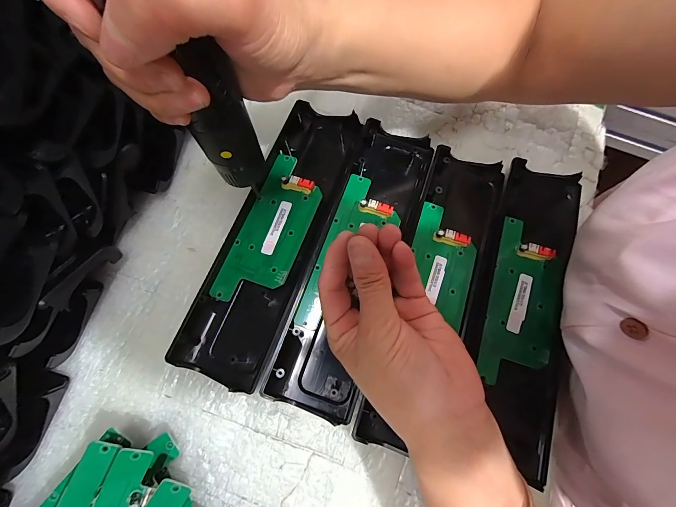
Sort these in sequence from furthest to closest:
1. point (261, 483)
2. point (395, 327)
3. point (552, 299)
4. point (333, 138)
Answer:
point (333, 138) > point (552, 299) > point (261, 483) > point (395, 327)

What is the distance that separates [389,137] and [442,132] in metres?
0.055

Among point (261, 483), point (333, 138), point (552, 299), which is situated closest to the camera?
point (261, 483)

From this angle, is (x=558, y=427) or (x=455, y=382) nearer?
(x=455, y=382)

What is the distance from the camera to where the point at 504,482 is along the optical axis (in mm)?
164

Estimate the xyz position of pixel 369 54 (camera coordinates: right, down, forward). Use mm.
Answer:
(18, -113, 181)

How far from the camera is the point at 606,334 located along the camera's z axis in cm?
17.8

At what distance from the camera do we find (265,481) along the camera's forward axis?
227 mm

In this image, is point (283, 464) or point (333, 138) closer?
point (283, 464)

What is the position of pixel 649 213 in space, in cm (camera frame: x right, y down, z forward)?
(16.6, -2.1, 17.1)

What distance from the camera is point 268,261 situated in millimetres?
259

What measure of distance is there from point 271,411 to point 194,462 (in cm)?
6.4

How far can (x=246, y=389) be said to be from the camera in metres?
0.232

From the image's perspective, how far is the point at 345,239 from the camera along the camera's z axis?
0.579 ft

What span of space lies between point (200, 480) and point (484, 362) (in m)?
0.225

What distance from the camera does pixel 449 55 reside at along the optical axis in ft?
0.680

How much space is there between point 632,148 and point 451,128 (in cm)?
28.0

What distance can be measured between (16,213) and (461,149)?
34.0cm

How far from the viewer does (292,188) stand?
27.8cm

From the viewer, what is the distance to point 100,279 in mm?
262

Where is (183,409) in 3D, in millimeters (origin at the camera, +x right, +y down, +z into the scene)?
(-116, 117, 240)

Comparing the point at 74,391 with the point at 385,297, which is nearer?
the point at 385,297

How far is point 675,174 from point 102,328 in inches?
15.11
